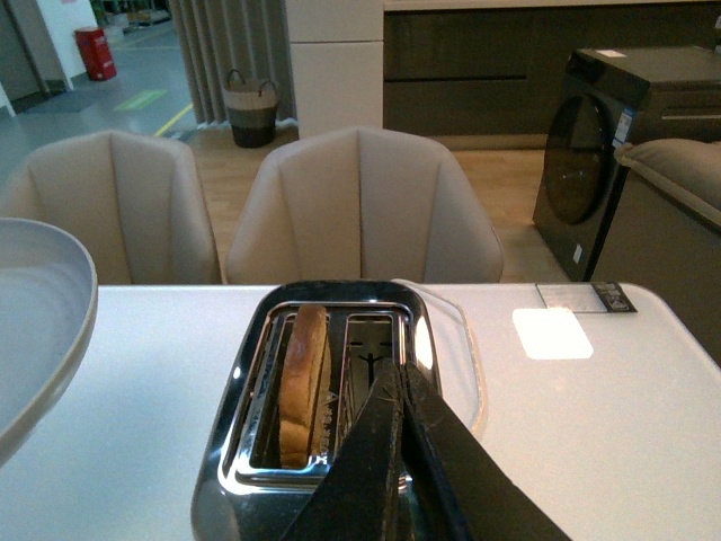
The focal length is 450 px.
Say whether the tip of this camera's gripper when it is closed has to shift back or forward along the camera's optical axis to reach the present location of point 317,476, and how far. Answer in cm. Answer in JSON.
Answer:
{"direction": "forward", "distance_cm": 16.6}

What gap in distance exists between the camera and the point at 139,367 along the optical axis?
1.961ft

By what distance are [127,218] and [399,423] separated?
987mm

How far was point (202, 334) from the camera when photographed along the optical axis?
65.8cm

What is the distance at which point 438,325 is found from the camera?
65.6 cm

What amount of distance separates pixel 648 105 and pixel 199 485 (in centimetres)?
169.5

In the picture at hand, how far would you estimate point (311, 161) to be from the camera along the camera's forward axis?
0.85m

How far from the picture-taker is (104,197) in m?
0.91

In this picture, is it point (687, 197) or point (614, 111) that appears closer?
point (687, 197)

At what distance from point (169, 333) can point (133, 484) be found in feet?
0.78

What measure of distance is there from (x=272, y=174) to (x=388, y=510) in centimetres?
82.2

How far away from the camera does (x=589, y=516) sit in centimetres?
43.6

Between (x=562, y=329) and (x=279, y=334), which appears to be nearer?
(x=279, y=334)

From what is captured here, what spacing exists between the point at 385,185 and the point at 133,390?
0.56m

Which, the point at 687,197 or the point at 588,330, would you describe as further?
the point at 687,197

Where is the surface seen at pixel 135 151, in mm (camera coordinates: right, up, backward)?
(-447, 247, -885)

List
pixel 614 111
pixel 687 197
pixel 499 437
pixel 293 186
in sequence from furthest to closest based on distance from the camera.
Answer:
pixel 614 111
pixel 687 197
pixel 293 186
pixel 499 437

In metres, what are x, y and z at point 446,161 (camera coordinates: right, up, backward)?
(0.162, 0.216, -0.848)

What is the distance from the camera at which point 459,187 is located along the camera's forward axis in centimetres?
83.3

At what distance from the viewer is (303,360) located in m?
0.30

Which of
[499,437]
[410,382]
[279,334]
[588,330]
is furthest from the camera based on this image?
[588,330]

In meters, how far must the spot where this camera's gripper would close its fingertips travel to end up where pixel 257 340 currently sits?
0.28

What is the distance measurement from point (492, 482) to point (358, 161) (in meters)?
0.85

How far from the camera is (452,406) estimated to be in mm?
538

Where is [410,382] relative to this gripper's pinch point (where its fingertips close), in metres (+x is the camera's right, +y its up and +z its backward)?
(0.002, 0.001, 0.012)

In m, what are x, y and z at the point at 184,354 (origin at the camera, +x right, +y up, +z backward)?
(-0.245, -0.109, -0.620)

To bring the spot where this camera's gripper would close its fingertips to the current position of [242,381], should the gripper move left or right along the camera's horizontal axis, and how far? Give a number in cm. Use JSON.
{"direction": "left", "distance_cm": 9.4}
